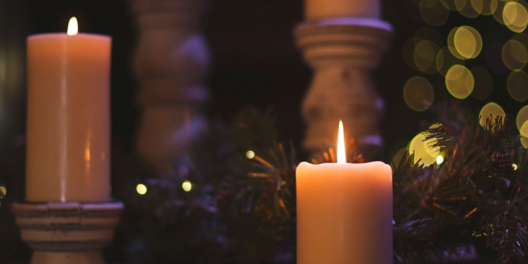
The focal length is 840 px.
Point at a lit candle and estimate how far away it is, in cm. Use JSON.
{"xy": [68, 117], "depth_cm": 70.5}
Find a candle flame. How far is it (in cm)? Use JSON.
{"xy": [341, 145], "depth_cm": 64.5}
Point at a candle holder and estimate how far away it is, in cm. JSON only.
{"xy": [343, 78], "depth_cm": 88.7}
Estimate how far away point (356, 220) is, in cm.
61.3
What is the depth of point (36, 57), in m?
0.709
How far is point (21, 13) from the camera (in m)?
1.282
